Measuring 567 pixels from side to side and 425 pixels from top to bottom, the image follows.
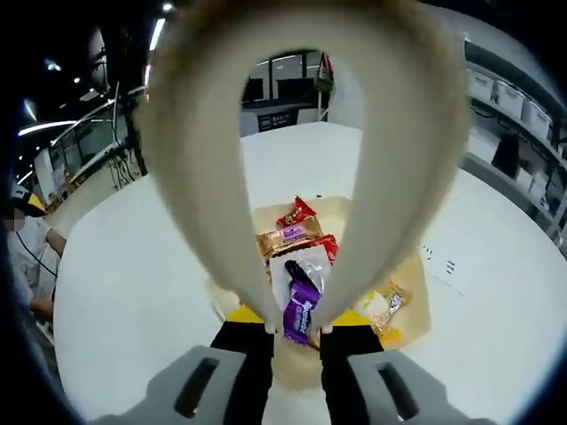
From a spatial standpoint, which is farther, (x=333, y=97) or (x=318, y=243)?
(x=333, y=97)

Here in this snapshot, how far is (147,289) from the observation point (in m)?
0.162

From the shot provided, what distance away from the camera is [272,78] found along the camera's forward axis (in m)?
3.081

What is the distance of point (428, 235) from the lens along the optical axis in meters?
0.227

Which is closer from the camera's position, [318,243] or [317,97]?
[318,243]

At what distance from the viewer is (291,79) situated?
2.601 m

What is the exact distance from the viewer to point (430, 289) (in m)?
0.161

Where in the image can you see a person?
[31, 256]

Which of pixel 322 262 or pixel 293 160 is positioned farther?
pixel 293 160

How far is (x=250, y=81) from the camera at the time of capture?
2.129 metres

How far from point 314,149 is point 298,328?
1.576 ft

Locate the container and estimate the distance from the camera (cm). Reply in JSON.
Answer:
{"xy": [416, 292], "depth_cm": 13.5}

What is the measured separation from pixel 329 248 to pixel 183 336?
0.174 meters

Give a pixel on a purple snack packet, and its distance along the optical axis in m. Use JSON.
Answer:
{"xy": [301, 314], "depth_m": 0.117}

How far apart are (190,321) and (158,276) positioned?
81mm

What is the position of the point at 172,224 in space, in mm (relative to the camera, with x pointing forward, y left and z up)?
(256, 195, -5)

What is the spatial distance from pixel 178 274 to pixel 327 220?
7.86 inches

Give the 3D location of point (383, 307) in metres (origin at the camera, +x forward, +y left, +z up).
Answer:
(0.124, -0.070, -0.068)

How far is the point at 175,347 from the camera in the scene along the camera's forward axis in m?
0.118

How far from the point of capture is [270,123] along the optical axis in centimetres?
193.3
